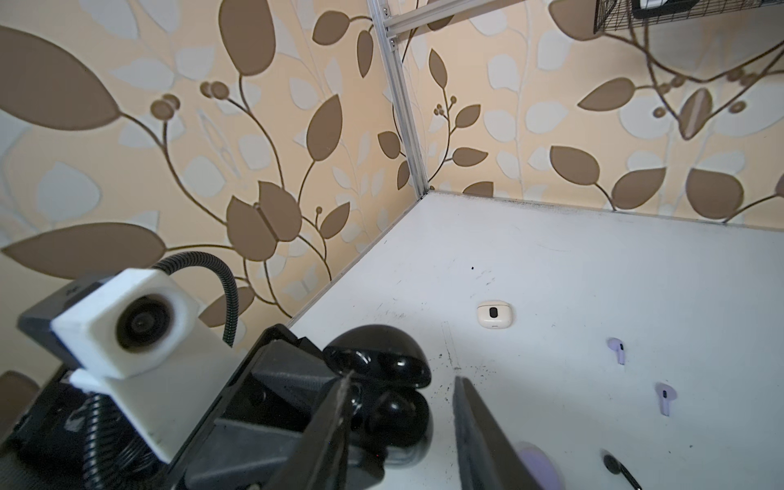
(1) How much lateral travel brings the tool tip in line with the black earbud at pixel x=615, y=466, in meters? Round it. Number only. Count right as positive.
Solution: +0.22
(2) How far apart are the fingertips and the lilac earbuds at pixel x=617, y=348, in meters? Round it. Number only.
Solution: 0.41
(3) How far am I from the white case at pixel x=494, y=315, measured at the fingertips, in meters? Round it. Number only.
Solution: 0.38
(4) Along the approach direction, how far is the black earbud at pixel x=615, y=466 past the fingertips, in meters? Round it. Number only.
Solution: 0.09
